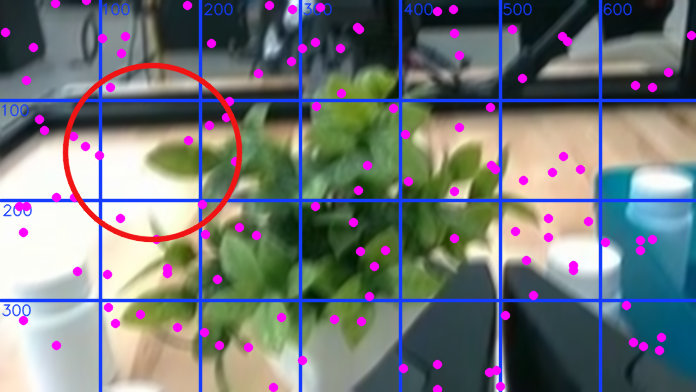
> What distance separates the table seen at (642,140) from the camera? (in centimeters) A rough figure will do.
65
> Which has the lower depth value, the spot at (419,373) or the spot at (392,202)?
spot at (419,373)
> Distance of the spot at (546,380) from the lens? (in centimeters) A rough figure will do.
7
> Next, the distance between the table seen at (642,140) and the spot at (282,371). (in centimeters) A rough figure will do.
47
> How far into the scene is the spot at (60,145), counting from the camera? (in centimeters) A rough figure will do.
73
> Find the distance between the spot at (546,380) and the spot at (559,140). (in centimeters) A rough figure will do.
63
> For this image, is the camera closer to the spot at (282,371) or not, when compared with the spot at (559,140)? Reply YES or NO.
YES
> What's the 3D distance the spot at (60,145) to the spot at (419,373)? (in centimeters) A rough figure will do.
73
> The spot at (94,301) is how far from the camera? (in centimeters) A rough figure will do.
36
